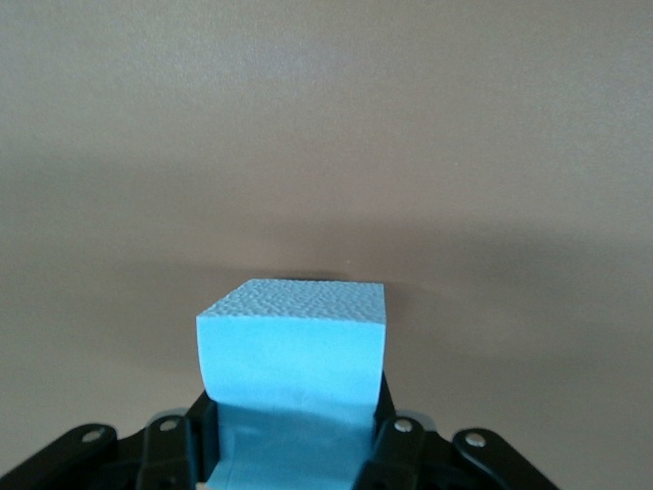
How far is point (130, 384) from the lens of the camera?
0.751 ft

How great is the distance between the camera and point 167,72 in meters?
0.186

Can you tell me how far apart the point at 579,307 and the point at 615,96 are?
0.101 m

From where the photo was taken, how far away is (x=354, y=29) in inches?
6.90

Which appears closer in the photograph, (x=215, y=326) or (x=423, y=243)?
(x=215, y=326)

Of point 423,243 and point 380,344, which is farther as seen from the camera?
point 423,243

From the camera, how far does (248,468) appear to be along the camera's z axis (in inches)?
5.00

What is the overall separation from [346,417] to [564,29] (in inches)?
7.18

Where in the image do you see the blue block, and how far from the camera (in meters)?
(296, 342), 0.121 meters

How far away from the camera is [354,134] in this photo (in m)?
0.186

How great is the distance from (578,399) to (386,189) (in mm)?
154

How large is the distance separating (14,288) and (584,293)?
0.305 m

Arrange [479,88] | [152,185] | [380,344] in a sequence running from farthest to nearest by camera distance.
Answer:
1. [152,185]
2. [479,88]
3. [380,344]

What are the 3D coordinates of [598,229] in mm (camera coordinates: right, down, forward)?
(130, -8, 188)

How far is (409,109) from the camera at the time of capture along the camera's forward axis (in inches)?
7.16

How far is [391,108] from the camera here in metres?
0.182

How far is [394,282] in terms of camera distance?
0.663ft

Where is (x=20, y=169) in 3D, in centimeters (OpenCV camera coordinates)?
(-15.9, -4.0, 20.2)
